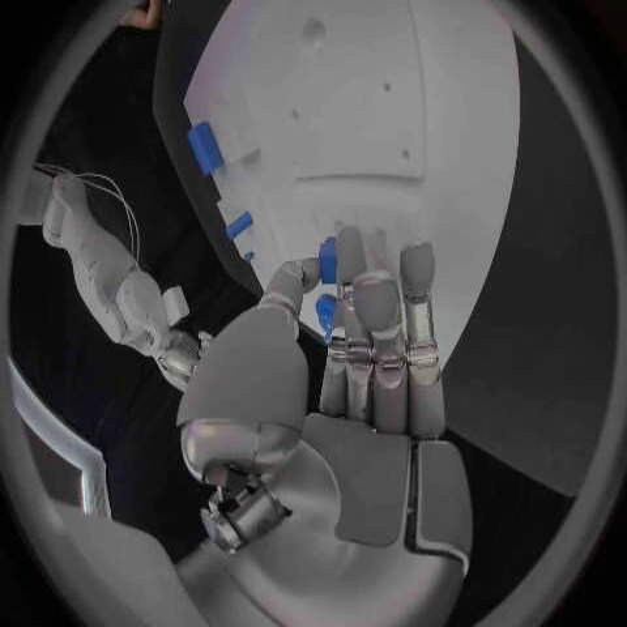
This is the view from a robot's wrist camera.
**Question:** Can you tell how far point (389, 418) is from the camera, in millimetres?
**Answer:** 73 mm

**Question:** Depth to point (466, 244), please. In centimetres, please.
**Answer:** 8.5 cm

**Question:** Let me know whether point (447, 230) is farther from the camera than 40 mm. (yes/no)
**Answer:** yes

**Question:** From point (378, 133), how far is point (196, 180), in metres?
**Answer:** 0.452 m

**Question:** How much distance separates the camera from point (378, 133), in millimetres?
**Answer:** 78 mm

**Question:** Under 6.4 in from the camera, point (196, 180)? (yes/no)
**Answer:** no

